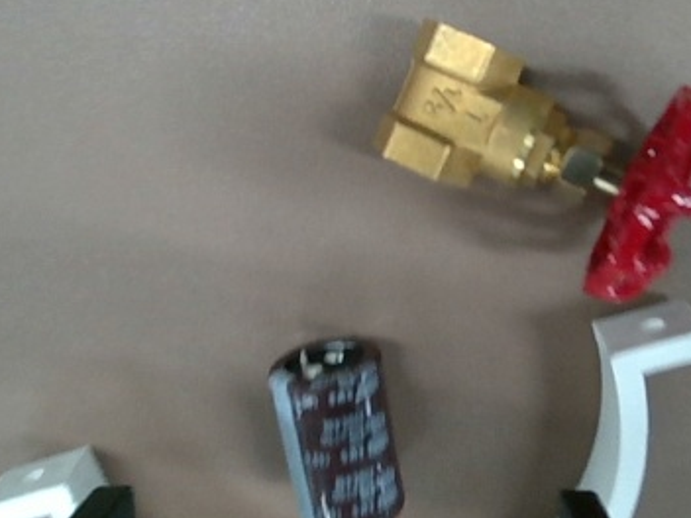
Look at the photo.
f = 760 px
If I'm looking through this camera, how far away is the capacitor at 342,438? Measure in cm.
About 20.1 cm.
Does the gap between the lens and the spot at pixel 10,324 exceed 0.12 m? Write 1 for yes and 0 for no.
1
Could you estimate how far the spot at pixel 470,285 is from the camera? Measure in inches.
About 8.3 in.
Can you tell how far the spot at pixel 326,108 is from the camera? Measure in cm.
About 19.9 cm.
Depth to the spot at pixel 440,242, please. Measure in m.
About 0.207 m.
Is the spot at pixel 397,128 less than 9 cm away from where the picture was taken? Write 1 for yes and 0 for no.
0
